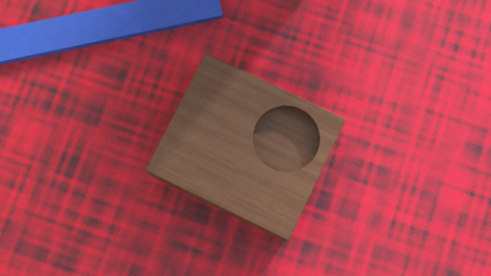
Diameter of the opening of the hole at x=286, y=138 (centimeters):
4
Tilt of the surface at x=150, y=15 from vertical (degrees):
90
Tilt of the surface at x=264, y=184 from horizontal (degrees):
0
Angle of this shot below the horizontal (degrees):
81
